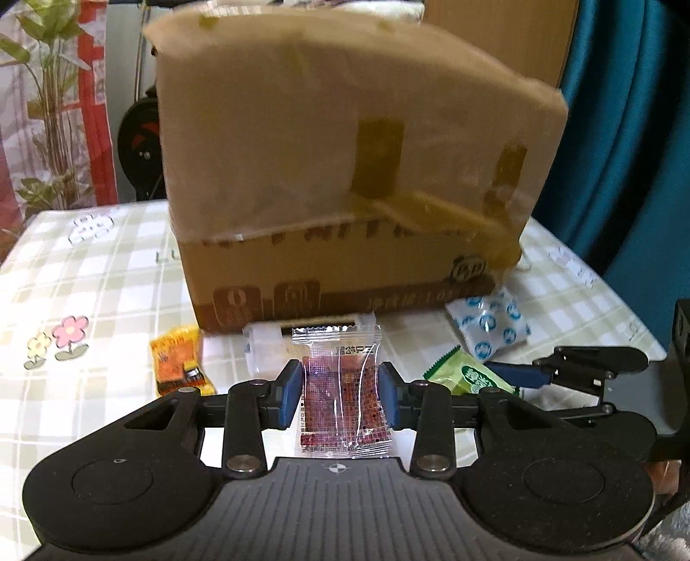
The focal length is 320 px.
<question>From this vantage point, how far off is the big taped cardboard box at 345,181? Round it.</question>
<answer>0.18 metres</answer>
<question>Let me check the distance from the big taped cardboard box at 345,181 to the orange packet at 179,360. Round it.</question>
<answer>0.17 metres</answer>
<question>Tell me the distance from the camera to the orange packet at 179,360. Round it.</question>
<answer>0.21 metres</answer>
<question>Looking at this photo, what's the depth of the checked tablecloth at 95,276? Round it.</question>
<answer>0.27 metres</answer>
